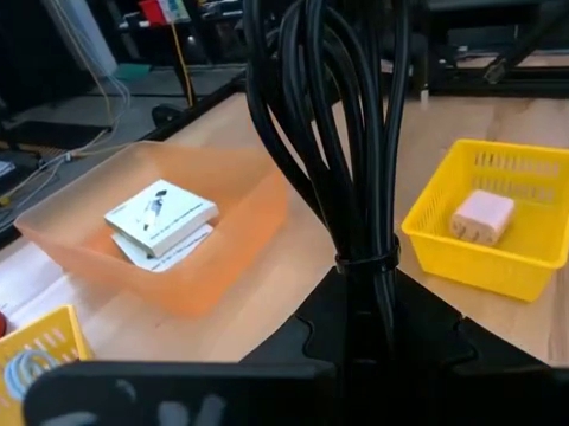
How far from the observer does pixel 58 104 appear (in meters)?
4.572

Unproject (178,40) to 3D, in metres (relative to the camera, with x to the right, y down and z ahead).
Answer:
(-0.670, -1.099, 2.509)

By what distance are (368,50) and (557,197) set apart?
36.0 centimetres

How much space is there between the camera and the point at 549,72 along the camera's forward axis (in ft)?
1.747

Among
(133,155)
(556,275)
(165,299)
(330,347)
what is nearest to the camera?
(330,347)

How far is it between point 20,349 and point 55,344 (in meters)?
0.022

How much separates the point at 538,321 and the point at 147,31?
2.819 m

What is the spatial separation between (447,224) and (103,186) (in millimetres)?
428

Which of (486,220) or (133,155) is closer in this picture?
(486,220)

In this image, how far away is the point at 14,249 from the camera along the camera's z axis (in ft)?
1.713

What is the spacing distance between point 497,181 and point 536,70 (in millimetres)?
300

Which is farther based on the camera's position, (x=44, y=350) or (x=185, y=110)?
(x=185, y=110)

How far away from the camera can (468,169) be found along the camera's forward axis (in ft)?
1.238

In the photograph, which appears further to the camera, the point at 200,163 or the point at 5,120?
the point at 5,120

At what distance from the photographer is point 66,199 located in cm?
48.9

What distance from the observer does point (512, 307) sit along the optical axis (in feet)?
0.914

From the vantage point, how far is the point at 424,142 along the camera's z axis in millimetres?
499

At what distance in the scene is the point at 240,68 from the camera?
13.255 ft

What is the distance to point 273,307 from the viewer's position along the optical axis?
1.114 feet

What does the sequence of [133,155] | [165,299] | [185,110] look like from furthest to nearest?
1. [185,110]
2. [133,155]
3. [165,299]

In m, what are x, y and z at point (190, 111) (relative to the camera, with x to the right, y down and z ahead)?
(-0.178, -0.194, 0.753)

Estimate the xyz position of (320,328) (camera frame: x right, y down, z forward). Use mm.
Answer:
(7, 21, 68)

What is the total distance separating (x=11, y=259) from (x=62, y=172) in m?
2.799
